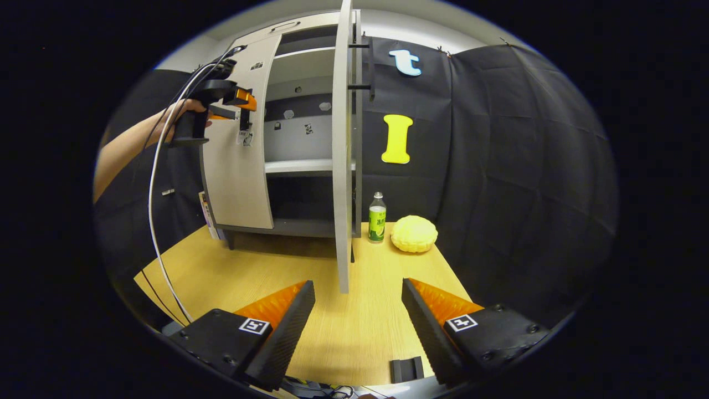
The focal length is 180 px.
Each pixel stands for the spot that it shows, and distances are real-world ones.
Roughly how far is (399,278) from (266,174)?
0.514 metres

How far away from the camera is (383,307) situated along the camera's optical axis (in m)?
0.357

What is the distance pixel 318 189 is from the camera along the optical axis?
28.75 inches

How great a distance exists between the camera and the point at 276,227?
52.9 cm

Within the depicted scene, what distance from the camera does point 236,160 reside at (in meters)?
0.406

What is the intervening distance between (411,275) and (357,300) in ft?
0.619

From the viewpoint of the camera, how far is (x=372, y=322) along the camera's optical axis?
0.313 metres

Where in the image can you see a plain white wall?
[421,39]

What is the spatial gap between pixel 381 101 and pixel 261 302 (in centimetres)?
97.3

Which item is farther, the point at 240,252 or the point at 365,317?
the point at 240,252

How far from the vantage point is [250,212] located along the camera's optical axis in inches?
18.72

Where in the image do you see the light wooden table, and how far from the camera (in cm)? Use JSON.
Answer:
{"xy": [266, 277], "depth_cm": 44.1}

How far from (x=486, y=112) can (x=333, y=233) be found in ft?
3.258

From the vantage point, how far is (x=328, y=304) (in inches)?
14.44

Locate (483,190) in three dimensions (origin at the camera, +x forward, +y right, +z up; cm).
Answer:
(73.5, 65.7, 7.9)

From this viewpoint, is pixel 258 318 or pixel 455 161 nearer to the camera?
pixel 258 318

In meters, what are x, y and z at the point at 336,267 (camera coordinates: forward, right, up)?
(0.515, -0.059, -0.223)

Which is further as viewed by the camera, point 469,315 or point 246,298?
point 246,298

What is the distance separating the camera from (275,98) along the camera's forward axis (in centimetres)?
57.7
